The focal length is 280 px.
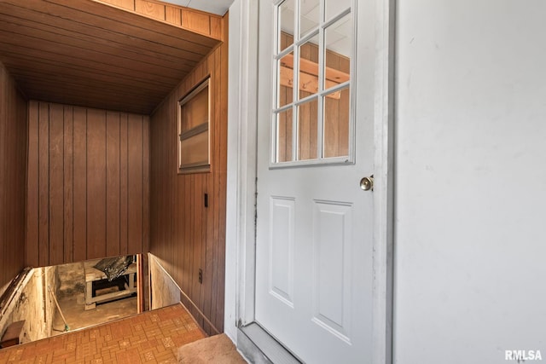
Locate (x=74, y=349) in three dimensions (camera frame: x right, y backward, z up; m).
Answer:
(-1.39, -1.94, -1.17)

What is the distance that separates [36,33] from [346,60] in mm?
2000

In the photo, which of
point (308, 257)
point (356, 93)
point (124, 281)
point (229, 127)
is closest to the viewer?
point (356, 93)

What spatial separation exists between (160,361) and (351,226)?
166cm

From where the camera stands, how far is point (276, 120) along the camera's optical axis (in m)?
1.46

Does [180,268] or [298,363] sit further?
[180,268]

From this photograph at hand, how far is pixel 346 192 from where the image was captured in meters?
1.02

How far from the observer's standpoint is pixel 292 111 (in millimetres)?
1365

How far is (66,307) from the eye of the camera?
6.82 metres

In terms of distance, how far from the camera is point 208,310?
2076mm

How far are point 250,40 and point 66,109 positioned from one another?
312 centimetres

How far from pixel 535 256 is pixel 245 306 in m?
1.35

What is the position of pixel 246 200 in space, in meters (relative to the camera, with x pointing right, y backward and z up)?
(-0.16, -1.60, -0.11)

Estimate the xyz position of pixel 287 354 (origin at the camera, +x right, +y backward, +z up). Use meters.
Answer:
(0.07, -1.28, -0.80)

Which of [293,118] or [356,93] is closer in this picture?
[356,93]

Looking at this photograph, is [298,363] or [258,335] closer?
[298,363]

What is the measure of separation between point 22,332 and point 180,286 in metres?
1.76

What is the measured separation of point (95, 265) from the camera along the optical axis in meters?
7.32

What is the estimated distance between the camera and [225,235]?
182cm

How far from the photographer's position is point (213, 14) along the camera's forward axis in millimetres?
1854

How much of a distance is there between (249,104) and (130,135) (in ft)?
9.69

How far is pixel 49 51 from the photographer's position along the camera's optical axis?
79.6 inches

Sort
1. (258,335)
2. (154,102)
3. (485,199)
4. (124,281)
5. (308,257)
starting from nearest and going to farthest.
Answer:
(485,199)
(308,257)
(258,335)
(154,102)
(124,281)
